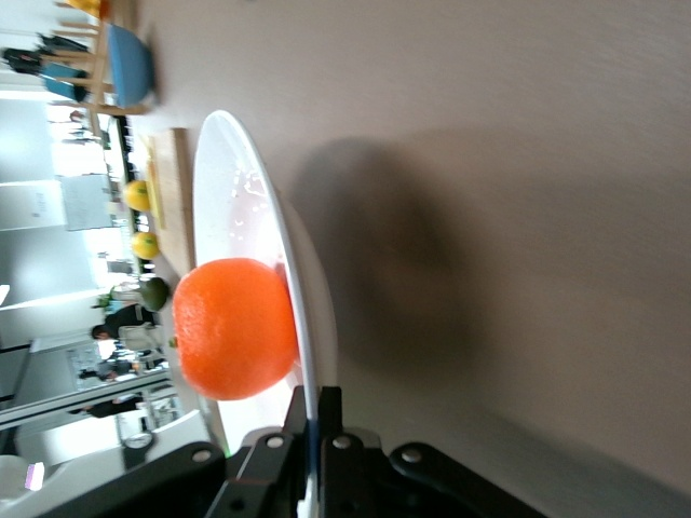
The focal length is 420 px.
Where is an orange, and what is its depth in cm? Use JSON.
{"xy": [235, 337], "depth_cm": 18.3}
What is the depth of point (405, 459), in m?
0.108
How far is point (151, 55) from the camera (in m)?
0.683
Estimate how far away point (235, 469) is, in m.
0.109
